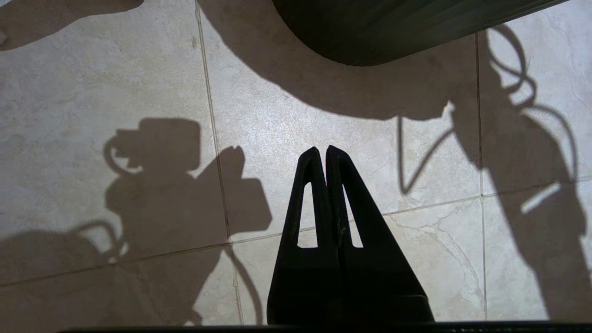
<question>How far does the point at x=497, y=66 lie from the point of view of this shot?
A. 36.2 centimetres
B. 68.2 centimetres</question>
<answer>A</answer>
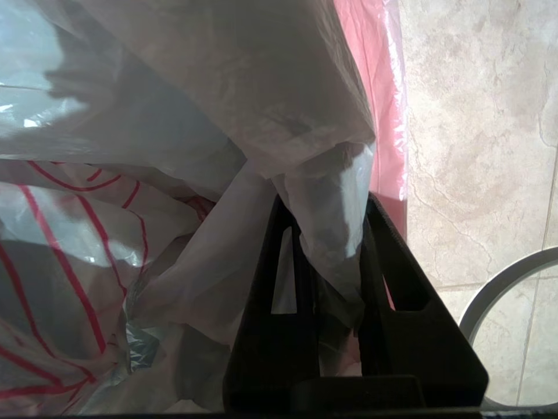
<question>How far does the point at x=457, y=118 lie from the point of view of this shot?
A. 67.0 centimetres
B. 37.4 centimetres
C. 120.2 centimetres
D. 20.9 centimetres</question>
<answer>B</answer>
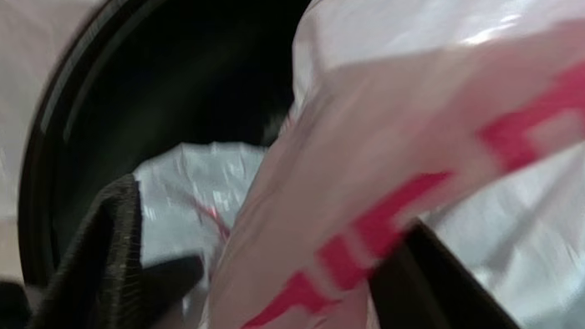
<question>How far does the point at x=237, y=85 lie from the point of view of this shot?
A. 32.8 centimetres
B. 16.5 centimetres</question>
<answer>A</answer>
